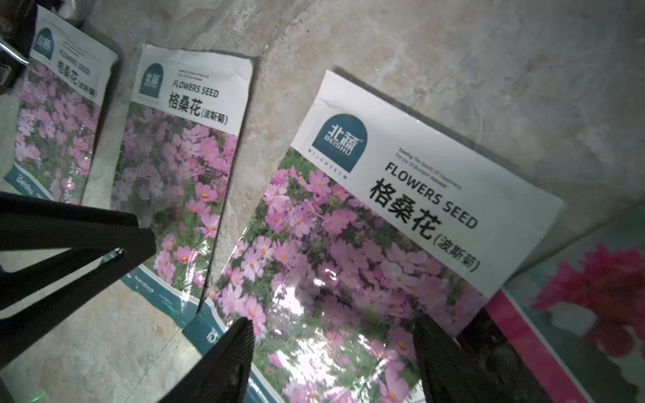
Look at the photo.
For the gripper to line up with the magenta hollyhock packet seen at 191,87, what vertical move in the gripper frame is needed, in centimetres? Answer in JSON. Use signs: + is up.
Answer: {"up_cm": 8.3}
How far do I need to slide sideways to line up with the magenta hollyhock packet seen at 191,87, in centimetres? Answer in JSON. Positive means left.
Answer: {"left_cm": 9.2}
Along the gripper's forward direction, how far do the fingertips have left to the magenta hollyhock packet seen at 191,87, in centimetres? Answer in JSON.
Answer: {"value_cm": 10.4}
